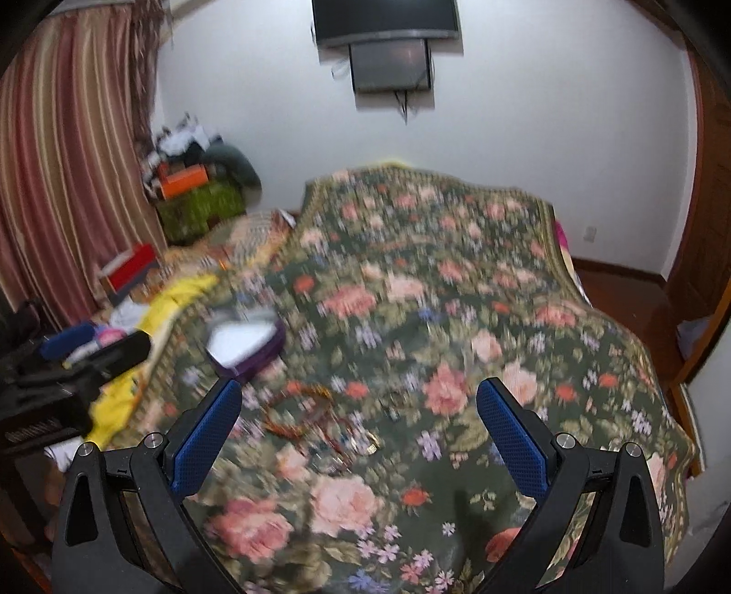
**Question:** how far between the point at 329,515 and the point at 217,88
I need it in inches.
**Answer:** Roughly 82.0 in.

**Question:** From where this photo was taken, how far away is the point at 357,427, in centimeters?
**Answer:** Roughly 23.3 cm.

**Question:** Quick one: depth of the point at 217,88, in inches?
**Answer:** Roughly 49.9 in.

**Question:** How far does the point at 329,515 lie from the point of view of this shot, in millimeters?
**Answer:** Roughly 167 mm.

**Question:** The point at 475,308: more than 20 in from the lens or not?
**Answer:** No.

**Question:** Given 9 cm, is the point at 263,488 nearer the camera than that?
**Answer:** No.

